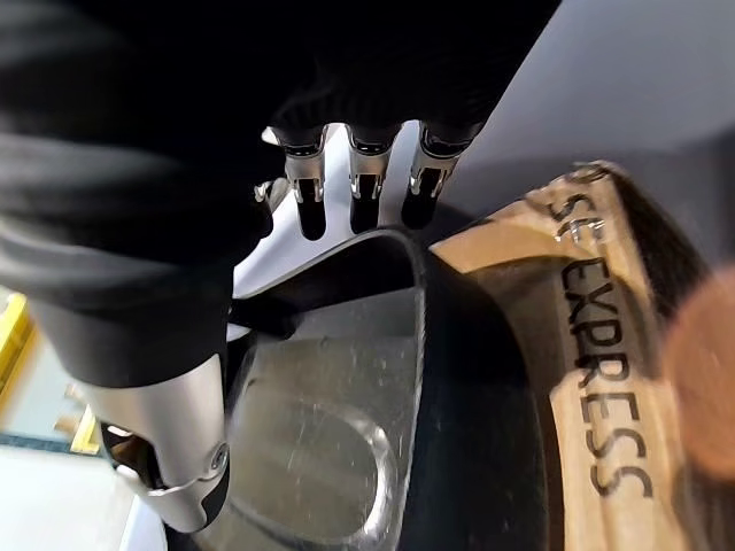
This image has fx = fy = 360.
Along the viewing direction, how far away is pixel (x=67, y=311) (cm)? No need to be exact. Roughly 6 centimetres.
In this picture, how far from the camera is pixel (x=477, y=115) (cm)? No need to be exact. Roughly 9 centimetres.
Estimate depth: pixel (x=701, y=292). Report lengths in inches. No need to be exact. Roughly 4 inches.
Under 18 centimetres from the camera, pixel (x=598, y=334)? Yes.
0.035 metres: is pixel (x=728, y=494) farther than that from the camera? Yes.
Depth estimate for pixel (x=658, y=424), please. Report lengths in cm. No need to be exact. Roughly 9 centimetres.
